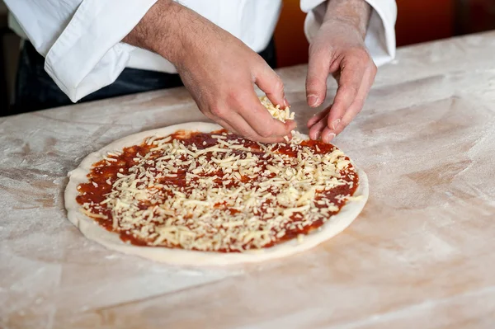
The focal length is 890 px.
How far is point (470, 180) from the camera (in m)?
1.030
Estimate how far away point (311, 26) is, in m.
1.298
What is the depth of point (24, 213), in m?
1.017
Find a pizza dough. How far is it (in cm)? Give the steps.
Position in the image: (199, 256)
Endpoints: (65, 199), (350, 223)
Size in pixels = sqrt((350 - 65)^2 + (223 - 199)^2) = 286 px
Actual size ≈ 30.5 cm
Distance from the camera = focal length * actual size / size in pixels = 890 * 30.5 / 286 = 94.9 cm
